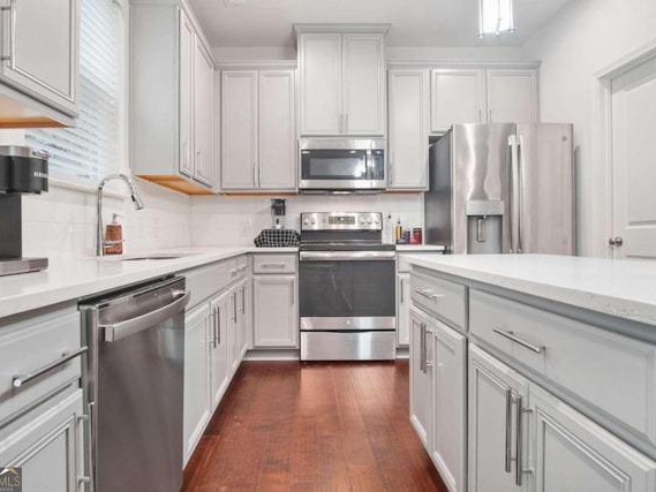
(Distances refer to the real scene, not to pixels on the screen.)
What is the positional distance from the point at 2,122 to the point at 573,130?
11.8ft

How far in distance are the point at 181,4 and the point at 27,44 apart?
1662 mm

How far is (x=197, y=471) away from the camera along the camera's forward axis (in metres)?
1.74

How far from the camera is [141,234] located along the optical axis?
2.61 meters

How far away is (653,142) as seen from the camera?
2.60 meters

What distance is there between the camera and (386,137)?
3.58m

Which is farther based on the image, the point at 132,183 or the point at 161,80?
the point at 161,80

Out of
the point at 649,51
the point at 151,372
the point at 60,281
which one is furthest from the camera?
the point at 649,51

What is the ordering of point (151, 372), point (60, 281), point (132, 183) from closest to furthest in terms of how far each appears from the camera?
point (60, 281), point (151, 372), point (132, 183)

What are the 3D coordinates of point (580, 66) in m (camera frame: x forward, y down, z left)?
(3.16, -1.38, -1.93)

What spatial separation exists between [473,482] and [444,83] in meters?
3.31

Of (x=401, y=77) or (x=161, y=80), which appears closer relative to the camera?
(x=161, y=80)

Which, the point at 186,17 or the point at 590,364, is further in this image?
the point at 186,17

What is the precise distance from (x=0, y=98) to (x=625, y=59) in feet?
11.0

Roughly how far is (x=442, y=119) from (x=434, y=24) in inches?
31.1

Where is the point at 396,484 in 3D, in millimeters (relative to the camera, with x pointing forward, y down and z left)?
(1667, 973, -276)

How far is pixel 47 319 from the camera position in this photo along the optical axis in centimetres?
76

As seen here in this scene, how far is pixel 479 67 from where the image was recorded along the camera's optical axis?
3679 millimetres

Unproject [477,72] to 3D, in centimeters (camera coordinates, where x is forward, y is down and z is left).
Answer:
(368, -156, -134)

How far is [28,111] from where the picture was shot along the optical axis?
4.15 feet

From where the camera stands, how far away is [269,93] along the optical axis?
3581 millimetres

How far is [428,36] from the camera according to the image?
3739 mm

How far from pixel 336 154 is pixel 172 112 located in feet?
4.68
